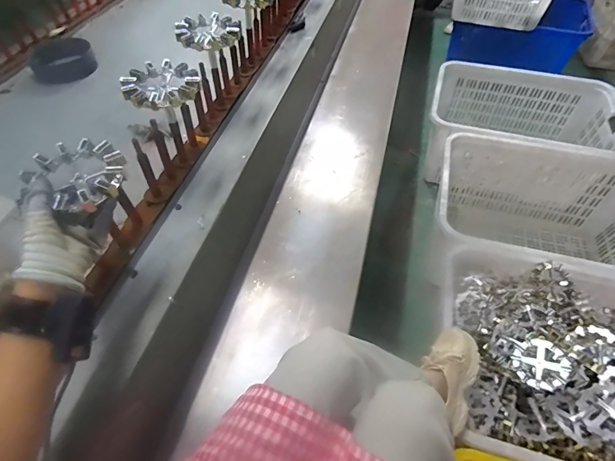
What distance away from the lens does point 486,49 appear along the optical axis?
7.362 feet

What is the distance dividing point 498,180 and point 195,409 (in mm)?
1512

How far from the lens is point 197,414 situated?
0.631 meters

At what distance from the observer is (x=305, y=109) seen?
3.821ft

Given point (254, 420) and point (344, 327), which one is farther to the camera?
point (344, 327)

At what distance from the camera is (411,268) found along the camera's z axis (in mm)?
1737

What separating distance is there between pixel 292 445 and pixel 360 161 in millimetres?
750

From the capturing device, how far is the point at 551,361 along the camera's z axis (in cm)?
87.9

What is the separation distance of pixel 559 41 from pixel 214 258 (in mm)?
2355

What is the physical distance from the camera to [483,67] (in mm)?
1744

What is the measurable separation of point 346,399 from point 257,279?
32.9 cm

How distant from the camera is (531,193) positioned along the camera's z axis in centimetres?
158.5

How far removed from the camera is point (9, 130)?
36.70 inches

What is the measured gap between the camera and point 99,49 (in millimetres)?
1015

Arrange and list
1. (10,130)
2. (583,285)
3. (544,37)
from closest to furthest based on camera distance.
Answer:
(10,130) → (583,285) → (544,37)

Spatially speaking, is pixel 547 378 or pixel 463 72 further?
pixel 463 72

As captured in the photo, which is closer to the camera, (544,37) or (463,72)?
(463,72)

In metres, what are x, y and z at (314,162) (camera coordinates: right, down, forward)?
(0.021, -0.194, 1.030)

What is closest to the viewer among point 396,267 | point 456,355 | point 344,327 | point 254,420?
point 254,420

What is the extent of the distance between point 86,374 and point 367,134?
920mm

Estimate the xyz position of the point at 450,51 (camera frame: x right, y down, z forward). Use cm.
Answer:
(94.3, -117.5, 236.2)

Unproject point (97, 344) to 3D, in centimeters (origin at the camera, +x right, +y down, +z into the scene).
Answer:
(-30.2, 16.4, 51.7)

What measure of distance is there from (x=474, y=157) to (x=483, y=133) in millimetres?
106
